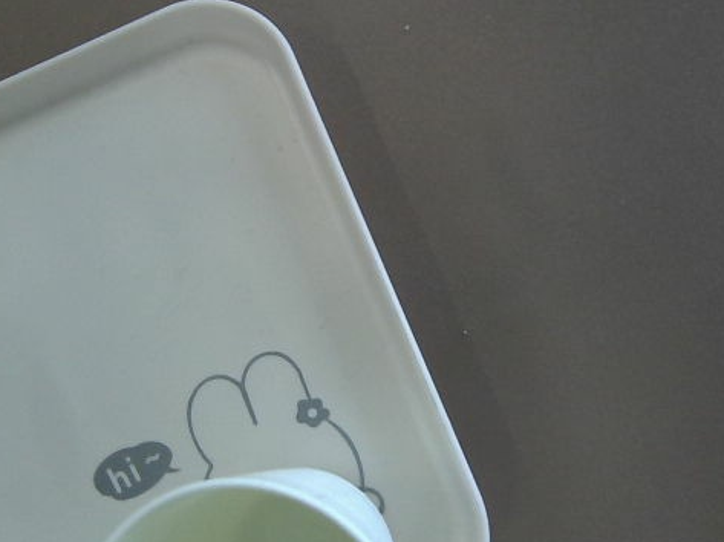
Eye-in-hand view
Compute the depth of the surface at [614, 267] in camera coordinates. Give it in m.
~0.232 metres.
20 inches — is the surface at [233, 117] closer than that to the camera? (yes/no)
Yes.
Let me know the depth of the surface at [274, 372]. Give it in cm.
~23.6 centimetres.
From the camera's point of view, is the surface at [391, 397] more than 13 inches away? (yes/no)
No.
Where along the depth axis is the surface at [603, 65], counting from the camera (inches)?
~9.4 inches.
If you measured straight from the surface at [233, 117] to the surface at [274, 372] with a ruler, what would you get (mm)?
~90 millimetres.
